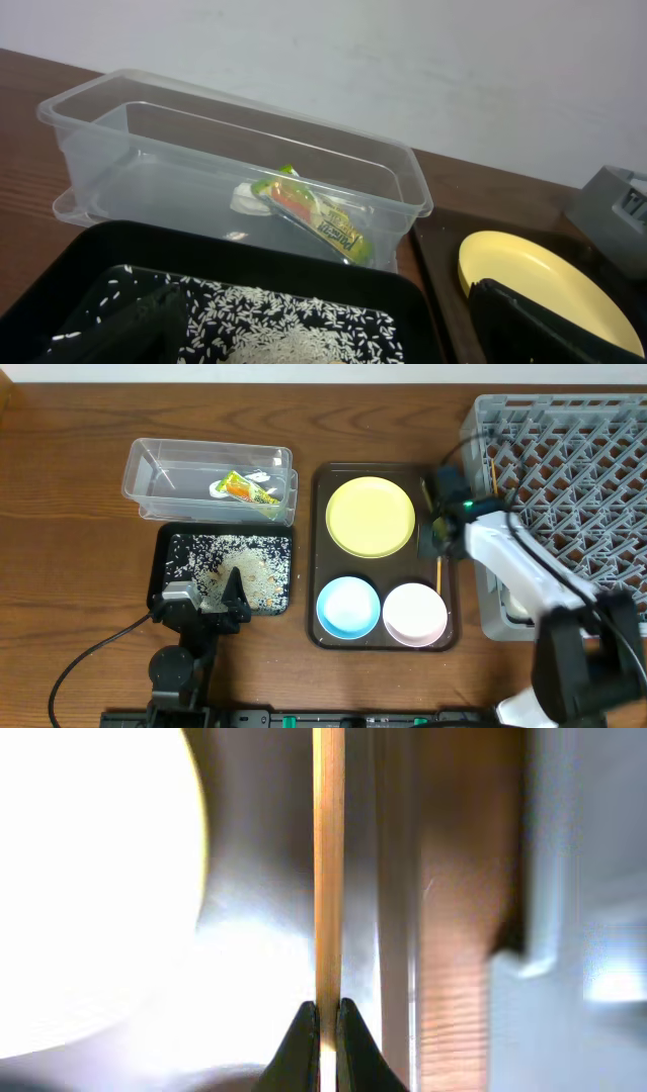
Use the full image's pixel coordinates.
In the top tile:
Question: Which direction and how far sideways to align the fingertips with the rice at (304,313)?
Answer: 1.8 cm left

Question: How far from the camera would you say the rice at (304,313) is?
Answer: 27.1 cm

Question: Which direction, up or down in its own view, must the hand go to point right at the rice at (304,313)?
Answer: down

